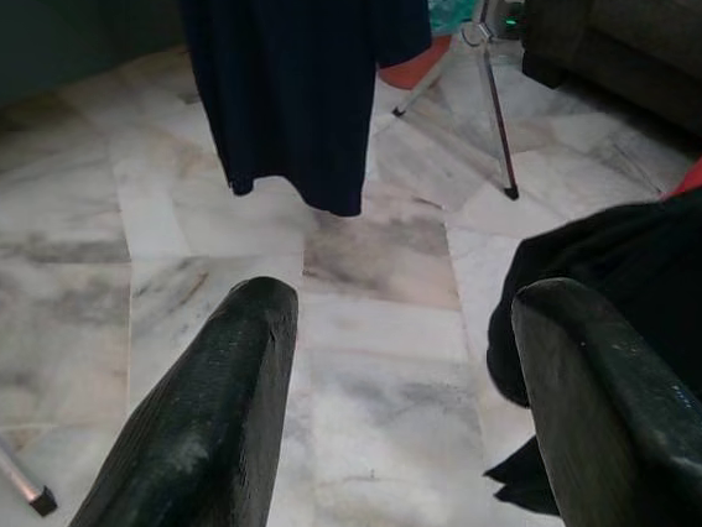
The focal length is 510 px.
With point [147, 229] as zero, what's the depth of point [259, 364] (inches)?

-37.6 in

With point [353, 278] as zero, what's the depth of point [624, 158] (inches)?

10.3 in

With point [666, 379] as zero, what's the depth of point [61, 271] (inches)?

35.2 in

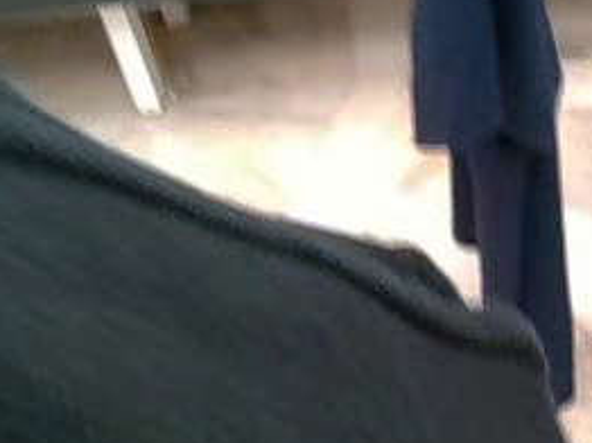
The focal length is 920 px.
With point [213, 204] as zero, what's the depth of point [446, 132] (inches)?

18.1 in

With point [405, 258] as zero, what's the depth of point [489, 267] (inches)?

20.0 in

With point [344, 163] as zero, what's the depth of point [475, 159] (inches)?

-23.3 in

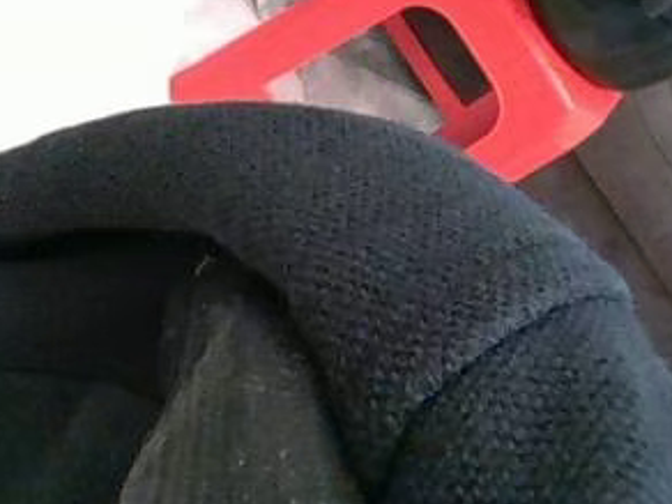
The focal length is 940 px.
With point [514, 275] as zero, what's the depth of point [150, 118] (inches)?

1.1 in

